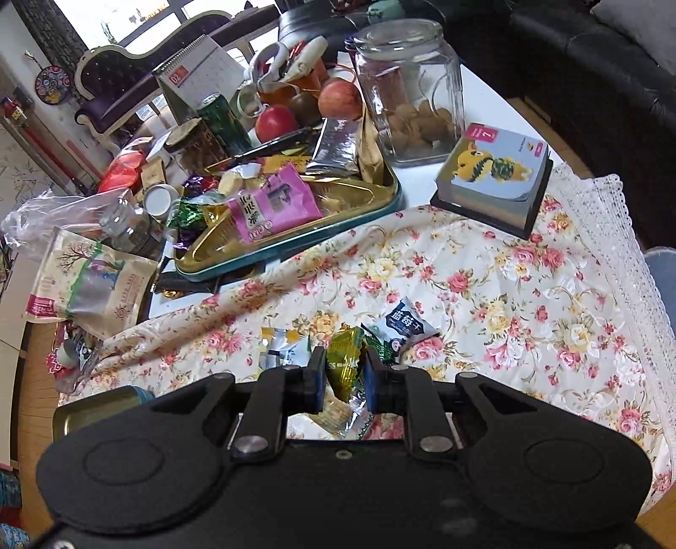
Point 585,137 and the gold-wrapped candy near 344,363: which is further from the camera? Point 585,137, by depth.
